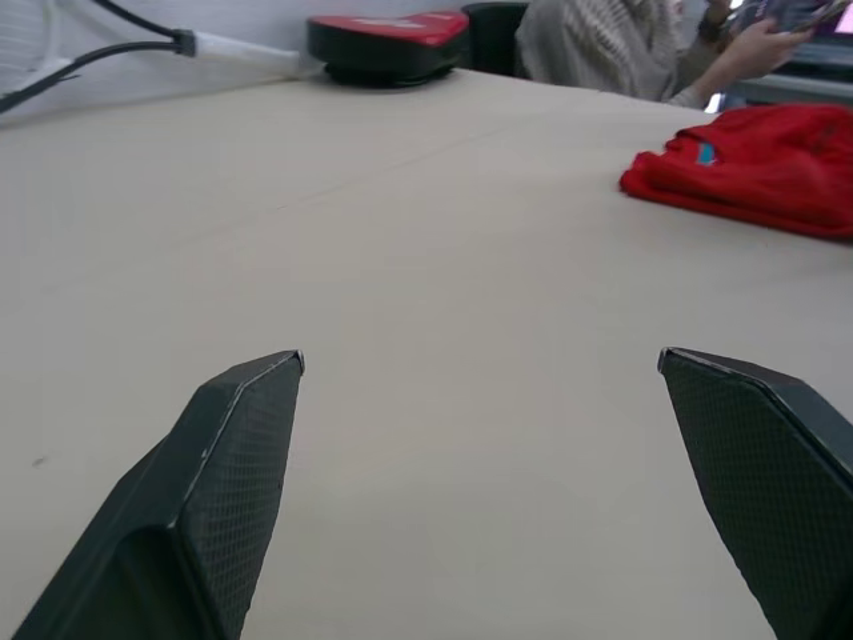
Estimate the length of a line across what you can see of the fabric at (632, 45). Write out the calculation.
Real size ≈ 39.2 cm
Opposite edges: (520, 26), (713, 59)
Size in the image = √((713 − 520)² + (59 − 26)²) = 196 px
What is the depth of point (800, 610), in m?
0.064
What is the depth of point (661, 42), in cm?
99.6
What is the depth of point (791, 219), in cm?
36.1
